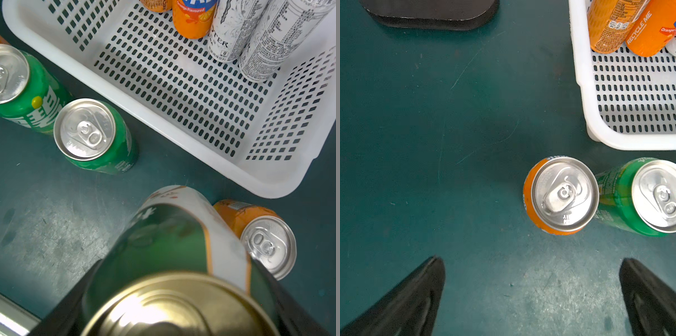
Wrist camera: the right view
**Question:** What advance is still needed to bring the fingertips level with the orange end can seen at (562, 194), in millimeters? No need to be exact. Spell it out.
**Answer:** fifty-seven millimetres

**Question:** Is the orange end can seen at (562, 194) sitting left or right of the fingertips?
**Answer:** right

